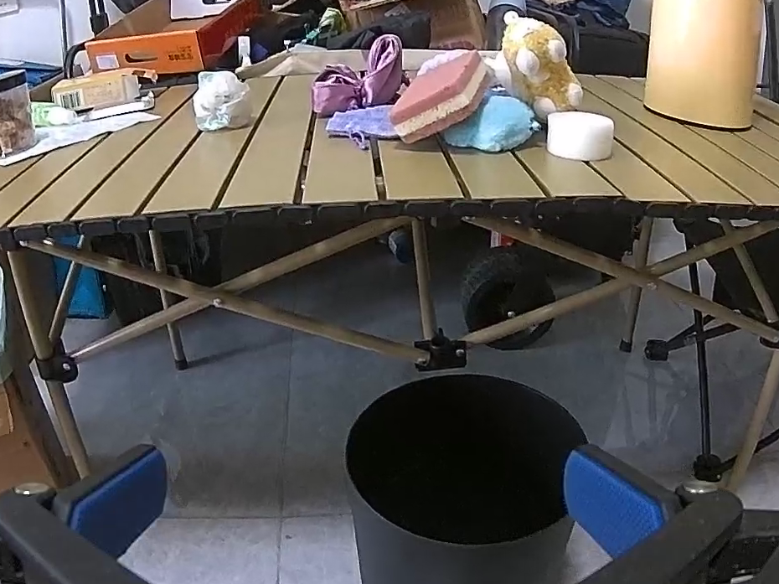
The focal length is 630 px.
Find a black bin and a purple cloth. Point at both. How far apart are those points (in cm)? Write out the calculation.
Black bin: pixel (461, 525), depth ≈ 70.4 cm
Purple cloth: pixel (340, 90), depth ≈ 63.6 cm
Offset across the image ≈ 50.9 cm
Depth offset = 70.4 − 63.6 = 6.8 cm
Total distance = √(offset across the image² + depth offset²) = √(50.9² + 6.8²) = 51.4 cm
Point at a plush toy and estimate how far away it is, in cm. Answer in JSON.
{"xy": [531, 67], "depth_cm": 50.3}
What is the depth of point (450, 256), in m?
1.43
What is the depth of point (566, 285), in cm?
131.1
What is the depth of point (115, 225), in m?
0.43
